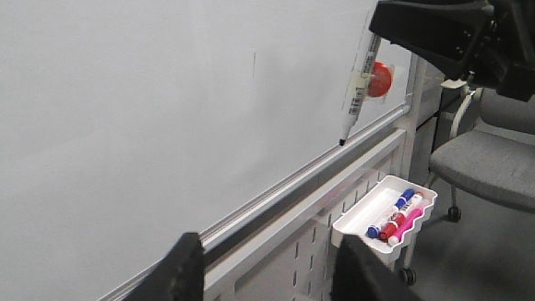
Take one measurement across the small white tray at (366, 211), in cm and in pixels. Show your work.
Physical size ~ 9.2 cm
Edge pixels: (361, 200), (412, 239)
Size in the image = sqrt((412 - 361)**2 + (239 - 200)**2) = 64 px
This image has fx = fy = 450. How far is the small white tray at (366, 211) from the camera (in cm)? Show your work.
Distance from the camera = focal length * physical size / size in the image = 450 * 9.2 / 64 = 64.7 cm
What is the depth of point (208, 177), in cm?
36.9
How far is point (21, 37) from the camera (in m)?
0.221
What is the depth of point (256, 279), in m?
0.483
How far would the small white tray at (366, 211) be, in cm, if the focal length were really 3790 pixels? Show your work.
Distance from the camera = focal length * physical size / size in the image = 3790 * 9.2 / 64 = 544.8 cm
